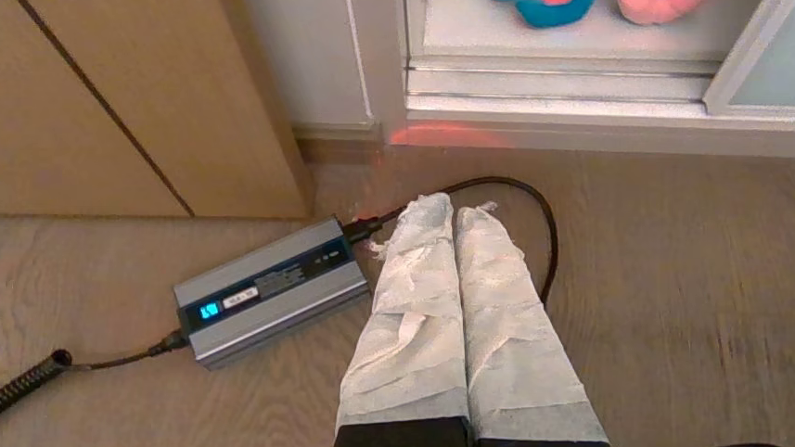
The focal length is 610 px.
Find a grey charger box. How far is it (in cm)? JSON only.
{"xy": [296, 279], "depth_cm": 75.2}
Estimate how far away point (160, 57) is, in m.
0.53
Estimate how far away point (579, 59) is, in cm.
83.0
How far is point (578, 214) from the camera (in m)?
0.82
